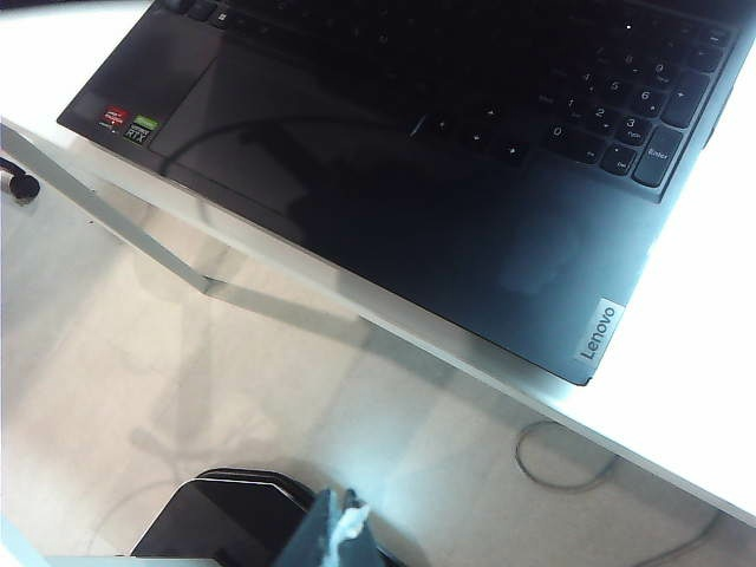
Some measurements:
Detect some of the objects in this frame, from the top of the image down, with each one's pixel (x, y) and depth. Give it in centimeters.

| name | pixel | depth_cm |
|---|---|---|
| black laptop | [510, 171] | 27.8 |
| gray cable | [604, 474] | 90.2 |

